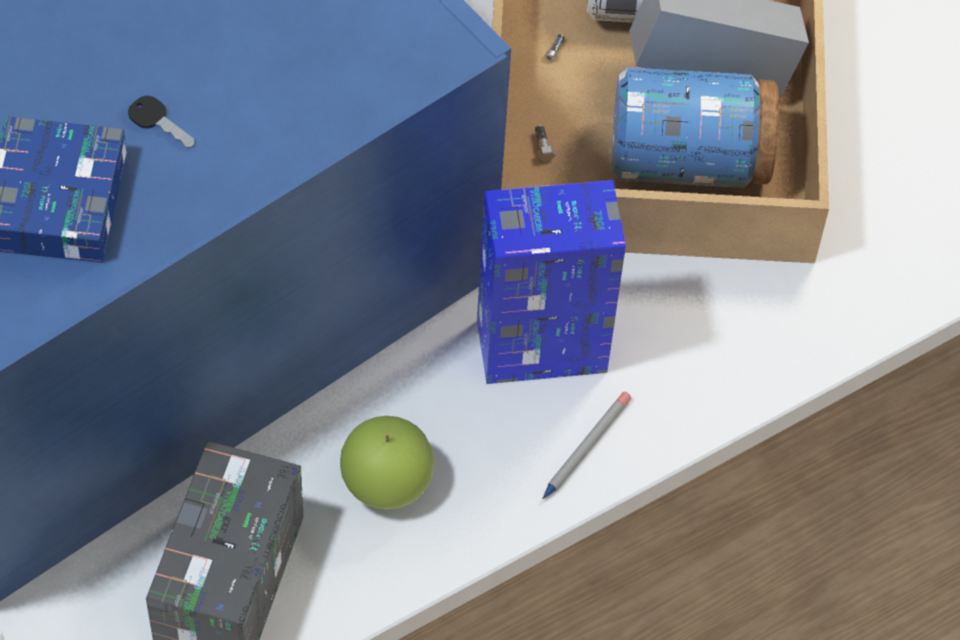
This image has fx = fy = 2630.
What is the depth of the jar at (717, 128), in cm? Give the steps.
Actual span ≈ 12.5 cm
Opposite edges: (613, 123), (777, 132)
Span in the image = √((777 − 613)² + (132 − 123)²) = 164 px
Distance = focal length × actual span ÷ span in the image = 2630 × 12.5 ÷ 164 = 200.5 cm
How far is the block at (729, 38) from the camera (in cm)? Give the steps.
Actual span ≈ 13.4 cm
Opposite edges: (634, 19), (802, 54)
Span in the image = √((802 − 634)² + (54 − 19)²) = 172 px
Distance = focal length × actual span ÷ span in the image = 2630 × 13.4 ÷ 172 = 204.9 cm
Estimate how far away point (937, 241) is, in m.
2.05
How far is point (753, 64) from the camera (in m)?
2.07
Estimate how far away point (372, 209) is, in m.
1.81
